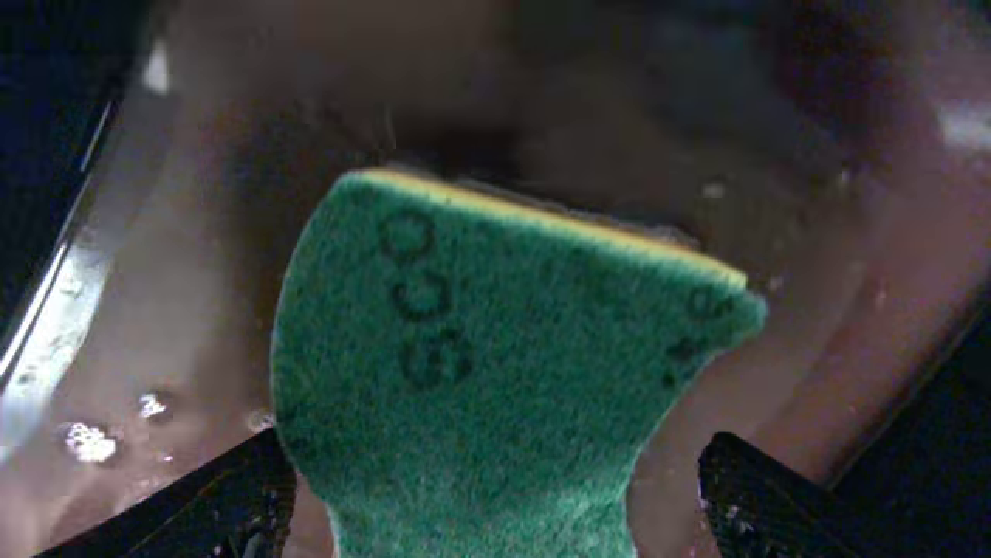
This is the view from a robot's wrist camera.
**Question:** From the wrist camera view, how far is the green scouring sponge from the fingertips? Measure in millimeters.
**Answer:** 34

